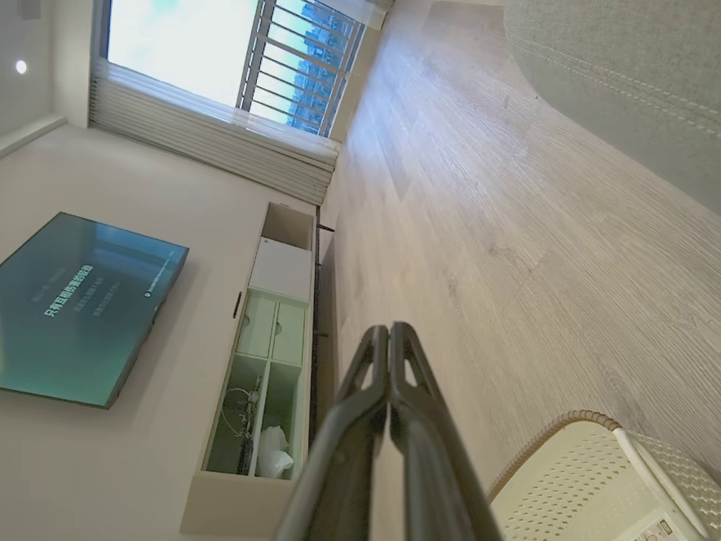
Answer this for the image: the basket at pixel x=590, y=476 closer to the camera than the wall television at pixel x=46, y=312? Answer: yes
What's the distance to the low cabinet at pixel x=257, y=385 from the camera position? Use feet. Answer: 5.5 feet
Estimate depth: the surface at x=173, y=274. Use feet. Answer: 7.4 feet
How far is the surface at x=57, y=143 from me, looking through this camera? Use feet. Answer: 10.1 feet
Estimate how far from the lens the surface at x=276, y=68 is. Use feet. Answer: 11.3 feet
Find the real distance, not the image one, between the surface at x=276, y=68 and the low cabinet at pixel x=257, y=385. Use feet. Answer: 9.2 feet
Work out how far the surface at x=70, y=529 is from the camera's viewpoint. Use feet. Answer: 4.2 feet
